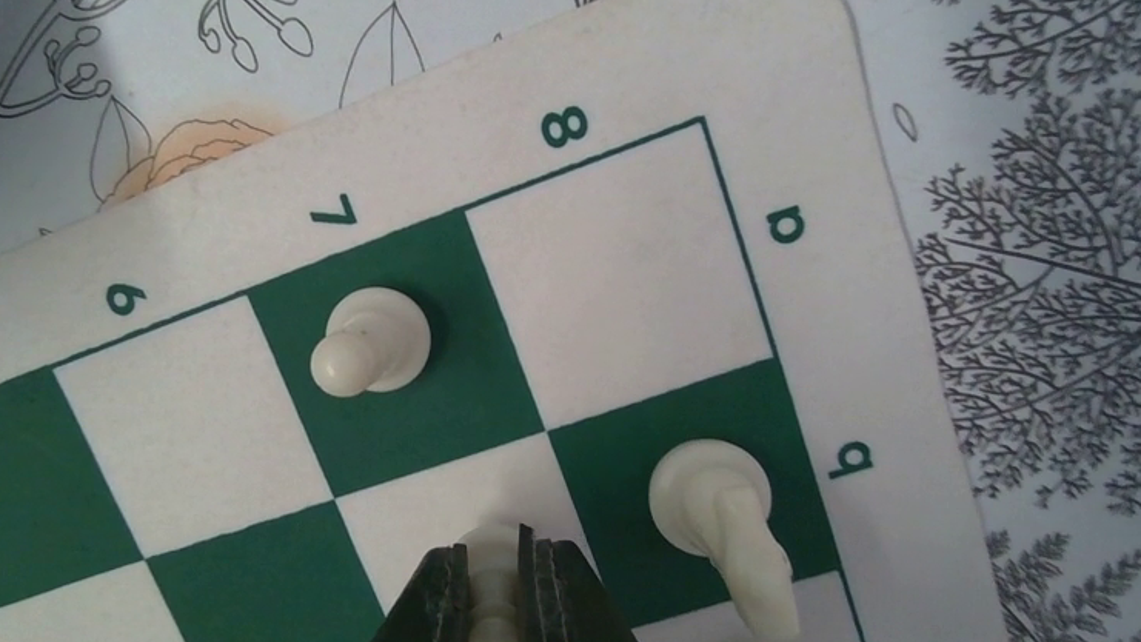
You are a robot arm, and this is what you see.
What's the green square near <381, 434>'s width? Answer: 3.6 cm.
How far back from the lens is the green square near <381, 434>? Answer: 10.7 cm.
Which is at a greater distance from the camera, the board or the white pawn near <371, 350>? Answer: The board.
